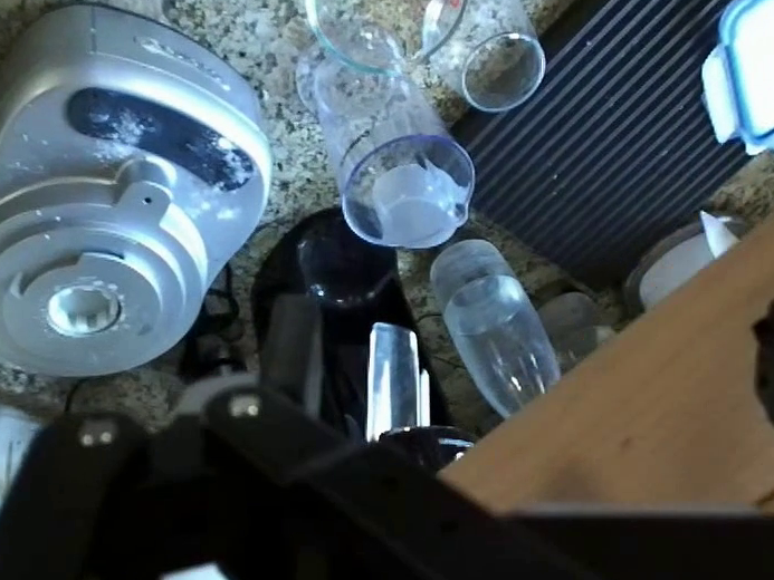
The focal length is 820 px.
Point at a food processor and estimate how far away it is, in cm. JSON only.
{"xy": [108, 192], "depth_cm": 55.8}
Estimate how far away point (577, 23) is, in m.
0.722
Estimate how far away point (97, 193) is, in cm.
55.4
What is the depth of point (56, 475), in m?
0.099
